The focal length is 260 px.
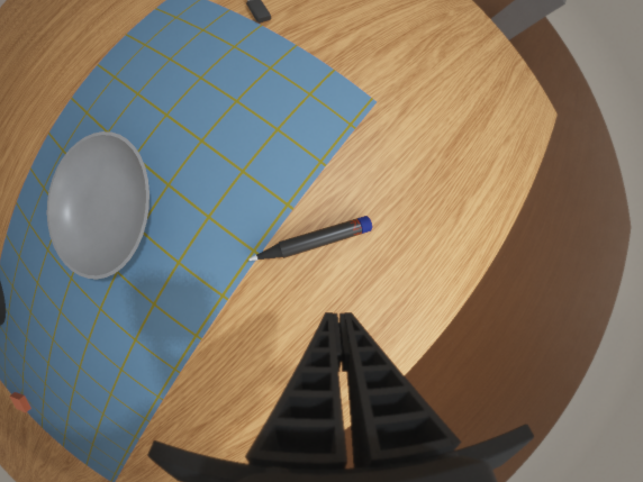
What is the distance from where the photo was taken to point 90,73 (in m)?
0.153

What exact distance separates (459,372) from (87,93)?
1.708 metres

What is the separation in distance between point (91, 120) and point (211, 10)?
0.174m

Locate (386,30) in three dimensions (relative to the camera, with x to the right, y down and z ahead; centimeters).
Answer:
(7.8, -24.6, 22.1)

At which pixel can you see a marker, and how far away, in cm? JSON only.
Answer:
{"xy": [316, 238], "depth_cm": 20.1}

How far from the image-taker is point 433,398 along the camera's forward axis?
114.7cm

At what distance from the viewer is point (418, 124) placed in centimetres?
23.3

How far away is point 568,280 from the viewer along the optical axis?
56.18 inches

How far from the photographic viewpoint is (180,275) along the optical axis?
193 millimetres

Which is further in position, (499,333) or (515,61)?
(499,333)

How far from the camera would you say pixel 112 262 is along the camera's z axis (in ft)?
0.540

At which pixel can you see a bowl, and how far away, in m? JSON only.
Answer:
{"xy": [98, 205], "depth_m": 0.168}

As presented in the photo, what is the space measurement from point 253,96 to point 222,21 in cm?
11.0

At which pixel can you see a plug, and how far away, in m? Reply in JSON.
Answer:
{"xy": [257, 8], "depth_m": 0.182}

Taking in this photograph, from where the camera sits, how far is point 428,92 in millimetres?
235

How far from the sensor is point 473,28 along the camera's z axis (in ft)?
0.826

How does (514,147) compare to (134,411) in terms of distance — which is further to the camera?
(514,147)

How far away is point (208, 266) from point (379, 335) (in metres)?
0.171

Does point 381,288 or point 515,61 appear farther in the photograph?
point 515,61

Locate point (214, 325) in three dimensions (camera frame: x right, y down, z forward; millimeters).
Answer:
(-94, 75, 202)
